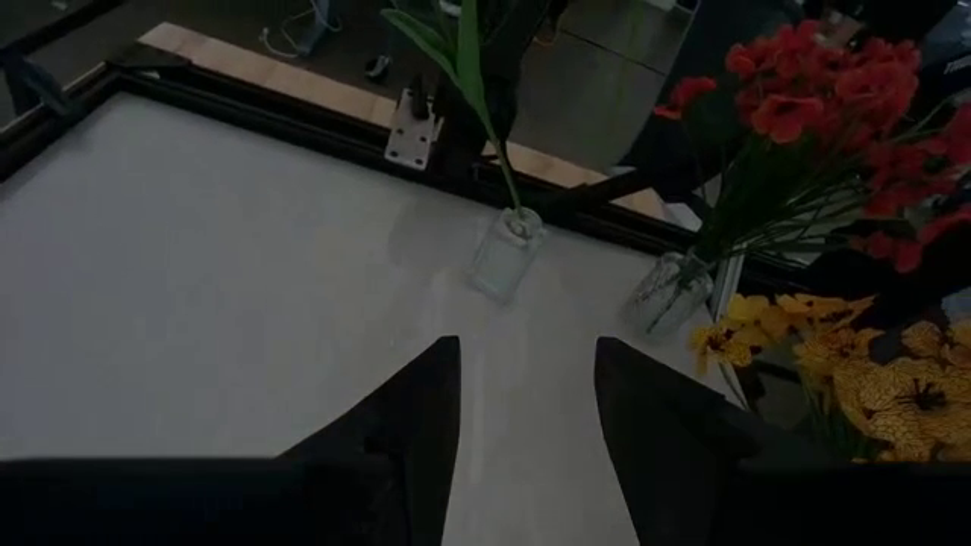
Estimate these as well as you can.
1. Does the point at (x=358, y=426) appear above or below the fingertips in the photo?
below
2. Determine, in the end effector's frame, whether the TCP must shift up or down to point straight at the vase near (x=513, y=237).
down
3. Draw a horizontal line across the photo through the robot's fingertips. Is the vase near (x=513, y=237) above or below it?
above
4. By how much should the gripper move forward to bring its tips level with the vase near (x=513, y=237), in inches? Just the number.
14.4
